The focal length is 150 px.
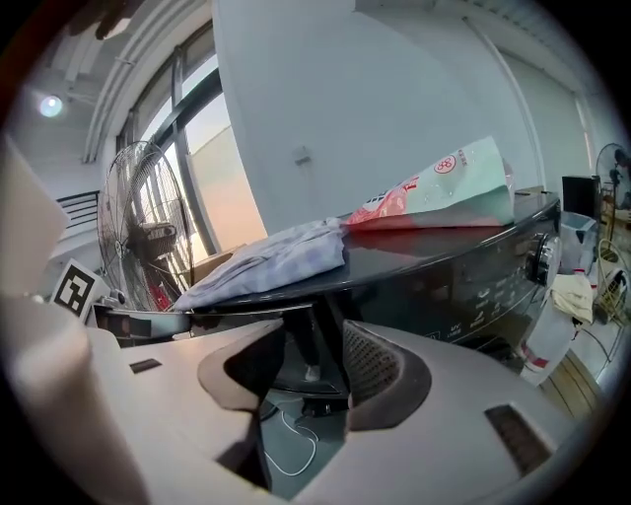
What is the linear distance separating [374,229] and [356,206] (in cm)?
64.9

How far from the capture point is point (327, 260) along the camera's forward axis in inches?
4.90

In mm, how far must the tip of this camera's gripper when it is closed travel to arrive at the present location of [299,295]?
24

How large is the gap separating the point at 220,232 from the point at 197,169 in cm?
74.6

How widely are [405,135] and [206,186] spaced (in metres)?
1.743

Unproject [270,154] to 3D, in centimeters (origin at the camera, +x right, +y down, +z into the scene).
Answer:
(-26.4, -57.3, 78.5)

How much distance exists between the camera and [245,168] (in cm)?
83.2

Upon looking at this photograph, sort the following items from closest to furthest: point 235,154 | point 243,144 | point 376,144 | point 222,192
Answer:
point 376,144 < point 243,144 < point 235,154 < point 222,192

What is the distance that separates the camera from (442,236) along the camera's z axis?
0.374 ft

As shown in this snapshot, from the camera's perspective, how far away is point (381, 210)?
7.14 inches

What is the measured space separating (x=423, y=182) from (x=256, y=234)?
136.7 centimetres

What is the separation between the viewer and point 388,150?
0.665 m

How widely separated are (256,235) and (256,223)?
0.112 metres

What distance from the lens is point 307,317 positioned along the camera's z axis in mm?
108

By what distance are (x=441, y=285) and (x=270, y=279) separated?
145 millimetres

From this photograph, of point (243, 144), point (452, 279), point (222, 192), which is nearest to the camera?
point (452, 279)

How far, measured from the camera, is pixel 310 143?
0.732 metres

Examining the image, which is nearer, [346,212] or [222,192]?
[346,212]

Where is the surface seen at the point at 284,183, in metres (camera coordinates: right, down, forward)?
(-0.179, -0.391, 0.830)

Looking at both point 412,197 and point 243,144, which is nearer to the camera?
point 412,197

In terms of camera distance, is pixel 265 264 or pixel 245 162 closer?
pixel 265 264

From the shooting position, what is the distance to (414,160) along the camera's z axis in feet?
2.137

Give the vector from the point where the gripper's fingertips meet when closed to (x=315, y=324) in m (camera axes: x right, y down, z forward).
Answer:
(0.008, 0.004, 0.001)

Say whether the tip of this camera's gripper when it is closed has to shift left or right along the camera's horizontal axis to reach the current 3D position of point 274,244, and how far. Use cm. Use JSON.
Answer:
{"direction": "left", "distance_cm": 5.5}

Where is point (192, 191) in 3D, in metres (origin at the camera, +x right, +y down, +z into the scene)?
(-1.326, -0.633, 1.295)

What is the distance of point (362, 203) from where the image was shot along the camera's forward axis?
78.6 cm
